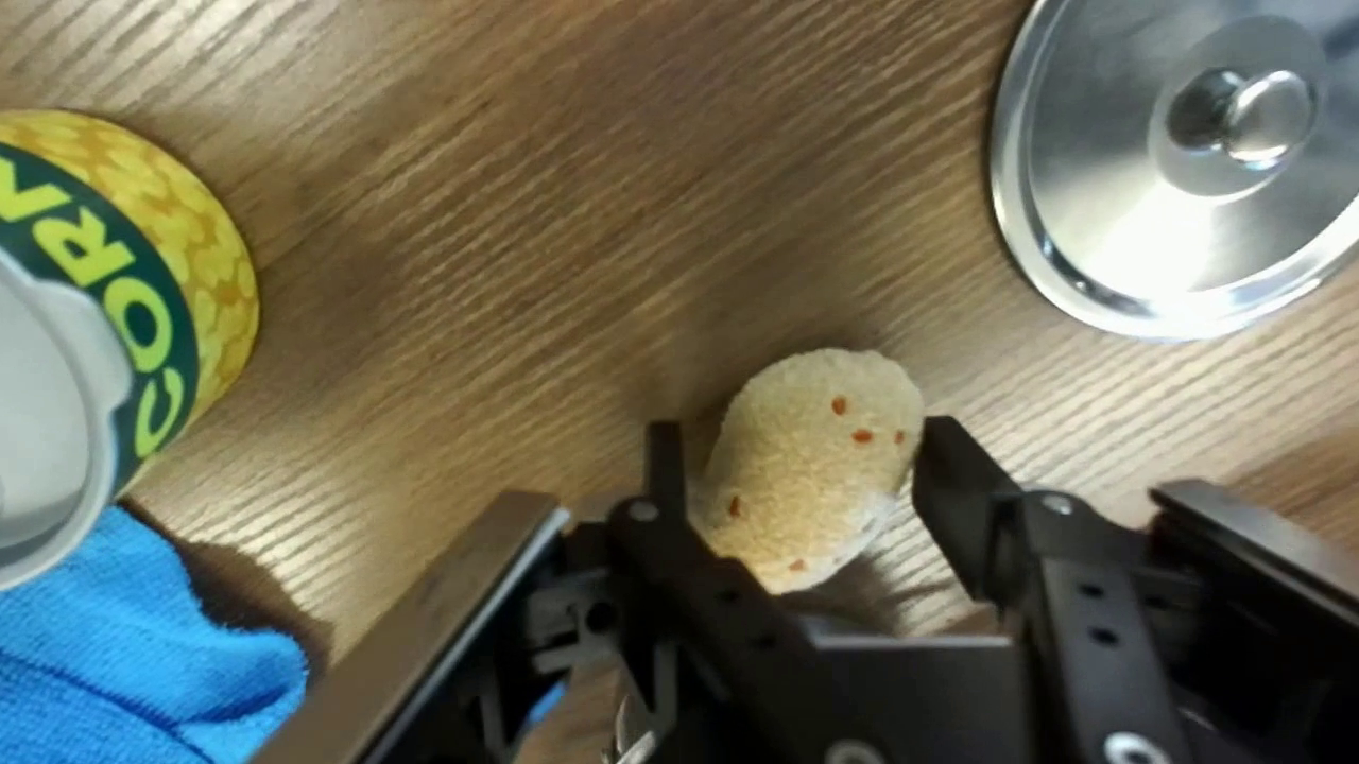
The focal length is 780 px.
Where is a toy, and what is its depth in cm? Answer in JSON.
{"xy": [809, 465], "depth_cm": 14.8}
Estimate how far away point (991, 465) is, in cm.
14.2
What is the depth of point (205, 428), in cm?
17.0
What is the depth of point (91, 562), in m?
0.177
